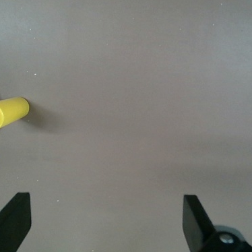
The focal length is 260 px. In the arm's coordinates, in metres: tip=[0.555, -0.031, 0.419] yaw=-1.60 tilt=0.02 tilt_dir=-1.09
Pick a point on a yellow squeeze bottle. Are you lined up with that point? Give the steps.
Yellow squeeze bottle: at (1, 113)
Going straight down, the gripper lands at: (116, 112)
Gap right in the picture ≈ -0.193 m
Gap up in the picture ≈ 0.020 m
Picture right, in the arm's axes = (cos(yaw), sin(yaw)) = (cos(-1.60), sin(-1.60)) = (-0.029, -1.000)
Picture up, in the arm's axes = (-sin(yaw), cos(yaw)) = (1.000, -0.029)
Move = gap right * picture right + gap up * picture up = -0.193 * (-0.029, -1.000) + 0.020 * (1.000, -0.029) = (0.026, 0.192) m
Target = tip + move = (0.555, -0.031) + (0.026, 0.192) = (0.581, 0.161) m
Distance to move = sqrt(0.026^2 + 0.192^2) = 0.194 m
Lined up (within 0.02 m)? 0.194 >= 0.02, so no
